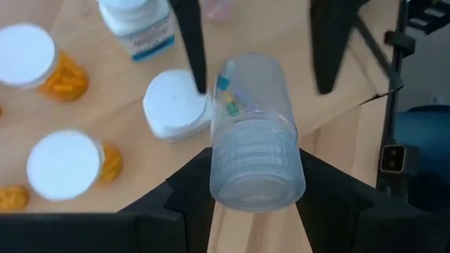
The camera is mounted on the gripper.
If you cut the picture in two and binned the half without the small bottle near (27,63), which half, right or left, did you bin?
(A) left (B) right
(B)
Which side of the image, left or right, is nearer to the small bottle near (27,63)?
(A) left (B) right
(A)
